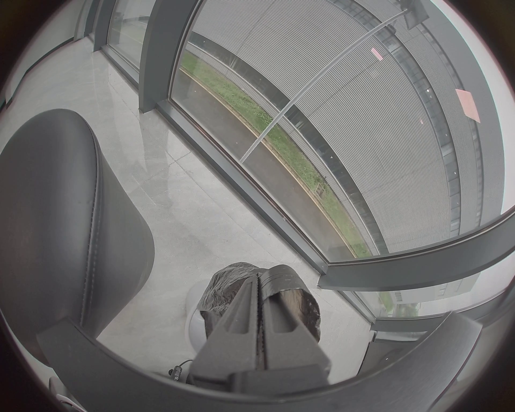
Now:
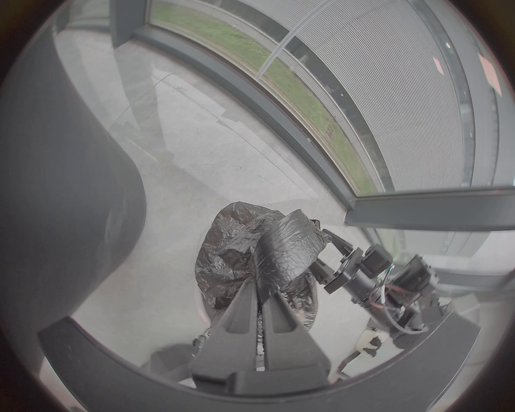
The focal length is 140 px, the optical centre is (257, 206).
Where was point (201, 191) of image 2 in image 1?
[194, 256]
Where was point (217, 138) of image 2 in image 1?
[212, 217]
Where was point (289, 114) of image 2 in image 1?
[270, 199]
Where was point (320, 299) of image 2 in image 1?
hidden
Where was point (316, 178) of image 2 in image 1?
[290, 248]
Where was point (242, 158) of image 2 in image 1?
[228, 233]
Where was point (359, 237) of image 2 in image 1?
[335, 299]
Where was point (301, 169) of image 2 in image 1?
[277, 242]
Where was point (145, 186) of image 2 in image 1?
[154, 245]
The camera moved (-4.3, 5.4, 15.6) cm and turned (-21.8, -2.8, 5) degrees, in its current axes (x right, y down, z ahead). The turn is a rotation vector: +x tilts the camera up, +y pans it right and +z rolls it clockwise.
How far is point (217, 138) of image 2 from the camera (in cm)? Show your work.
In image 1: (212, 217)
Lens distortion: too large to triangulate
Depth by eye ≈ 39.7 cm
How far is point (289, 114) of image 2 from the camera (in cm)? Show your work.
In image 1: (270, 199)
Lens distortion: too large to triangulate
Depth by eye ≈ 47.0 cm
